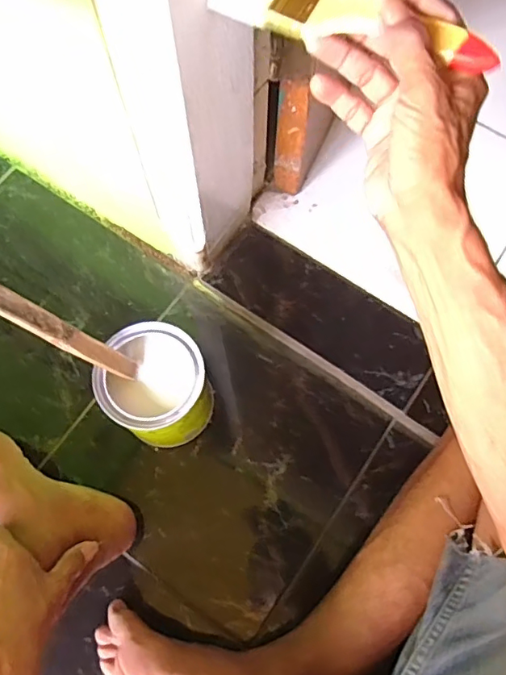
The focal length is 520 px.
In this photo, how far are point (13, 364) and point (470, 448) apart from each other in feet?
1.687

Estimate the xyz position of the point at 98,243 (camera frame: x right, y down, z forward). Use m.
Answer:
(-0.202, -0.122, 0.680)

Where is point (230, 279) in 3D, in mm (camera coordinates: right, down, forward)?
(-28, -71, 644)

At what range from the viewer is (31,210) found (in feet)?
2.282

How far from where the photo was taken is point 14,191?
70.3cm

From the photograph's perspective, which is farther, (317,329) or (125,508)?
(317,329)

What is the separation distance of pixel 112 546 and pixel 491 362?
0.394 meters

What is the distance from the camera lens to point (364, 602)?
1.592ft

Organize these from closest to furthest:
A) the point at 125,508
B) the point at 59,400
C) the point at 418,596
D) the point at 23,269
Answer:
1. the point at 418,596
2. the point at 125,508
3. the point at 59,400
4. the point at 23,269

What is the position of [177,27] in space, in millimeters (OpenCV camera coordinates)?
(-48, -198, 340)

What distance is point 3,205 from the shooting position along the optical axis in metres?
0.697

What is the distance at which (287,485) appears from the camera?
1.897 ft

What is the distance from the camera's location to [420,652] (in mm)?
438

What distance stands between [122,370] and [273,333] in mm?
197

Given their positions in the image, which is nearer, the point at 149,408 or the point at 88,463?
the point at 149,408

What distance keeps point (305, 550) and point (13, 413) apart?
1.212ft

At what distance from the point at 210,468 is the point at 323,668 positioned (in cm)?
22.4

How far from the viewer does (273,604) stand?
0.536 metres

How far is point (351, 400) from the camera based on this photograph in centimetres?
60.7

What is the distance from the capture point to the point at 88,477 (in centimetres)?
58.0

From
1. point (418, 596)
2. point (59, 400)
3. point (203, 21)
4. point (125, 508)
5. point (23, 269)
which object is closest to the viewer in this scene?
point (203, 21)

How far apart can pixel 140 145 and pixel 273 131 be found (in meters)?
0.172

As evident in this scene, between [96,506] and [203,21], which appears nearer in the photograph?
[203,21]
